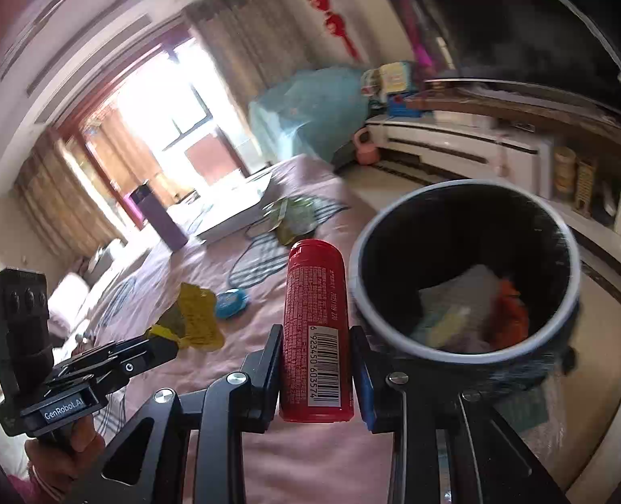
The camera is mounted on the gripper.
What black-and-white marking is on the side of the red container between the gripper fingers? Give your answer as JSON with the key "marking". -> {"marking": "barcode"}
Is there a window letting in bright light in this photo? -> Yes, bright light is coming in through a window on the left.
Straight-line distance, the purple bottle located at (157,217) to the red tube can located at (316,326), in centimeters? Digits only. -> 58.3
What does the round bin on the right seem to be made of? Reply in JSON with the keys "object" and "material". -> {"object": "round bin", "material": "plastic"}
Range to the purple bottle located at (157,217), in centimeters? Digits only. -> 52.5
